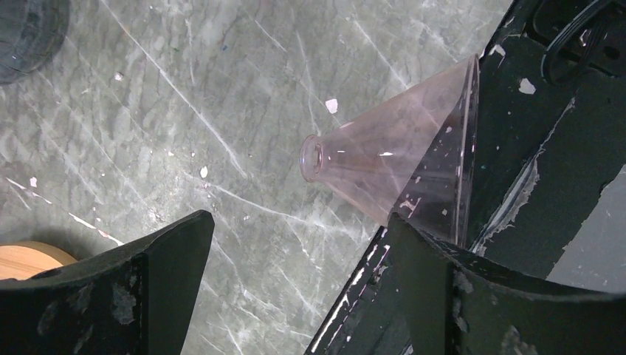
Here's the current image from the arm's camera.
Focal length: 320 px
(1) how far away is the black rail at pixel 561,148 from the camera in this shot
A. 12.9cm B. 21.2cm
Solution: B. 21.2cm
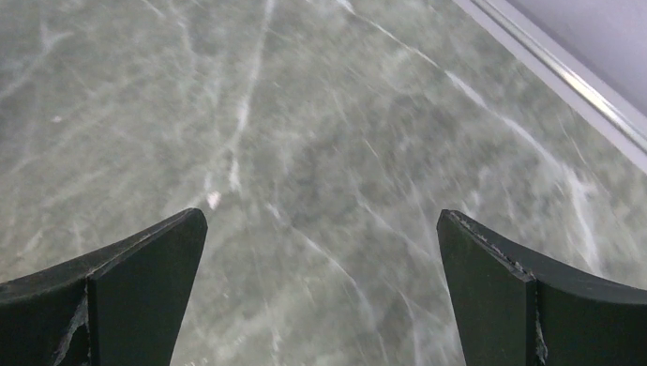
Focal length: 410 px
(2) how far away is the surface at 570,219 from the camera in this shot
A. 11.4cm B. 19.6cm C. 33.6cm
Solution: B. 19.6cm
